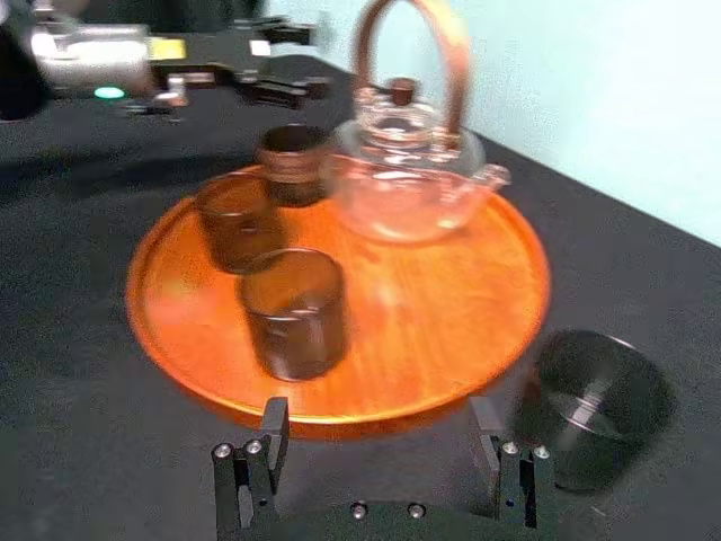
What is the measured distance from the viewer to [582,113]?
1.496 feet

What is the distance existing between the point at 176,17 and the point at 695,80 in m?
1.03

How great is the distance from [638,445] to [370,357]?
0.516 ft

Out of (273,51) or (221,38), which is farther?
(273,51)

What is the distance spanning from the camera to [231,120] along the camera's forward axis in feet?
2.04

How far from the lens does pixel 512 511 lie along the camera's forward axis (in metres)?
0.14

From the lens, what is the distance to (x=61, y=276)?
1.217 feet

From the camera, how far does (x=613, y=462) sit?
205mm

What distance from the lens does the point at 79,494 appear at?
23.5cm

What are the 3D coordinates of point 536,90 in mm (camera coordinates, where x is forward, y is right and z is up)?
(491, 194, 208)

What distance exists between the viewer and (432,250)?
0.39m

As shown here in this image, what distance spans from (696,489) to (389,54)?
661 millimetres

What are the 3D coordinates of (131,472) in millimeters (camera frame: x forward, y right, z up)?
(243, -128, -108)

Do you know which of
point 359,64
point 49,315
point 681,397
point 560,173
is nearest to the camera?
point 681,397

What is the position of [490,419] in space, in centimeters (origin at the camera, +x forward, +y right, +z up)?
(16.5, 4.8, -5.3)

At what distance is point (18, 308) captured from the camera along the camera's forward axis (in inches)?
13.53

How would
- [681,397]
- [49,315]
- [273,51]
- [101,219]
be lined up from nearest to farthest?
[681,397] → [49,315] → [101,219] → [273,51]

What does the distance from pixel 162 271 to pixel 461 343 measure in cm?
24.7

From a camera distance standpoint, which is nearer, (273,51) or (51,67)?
(51,67)

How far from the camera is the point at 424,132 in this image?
0.35m

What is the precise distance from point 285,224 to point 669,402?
0.32 metres

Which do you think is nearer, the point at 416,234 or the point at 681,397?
the point at 681,397

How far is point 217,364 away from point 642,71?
436 millimetres
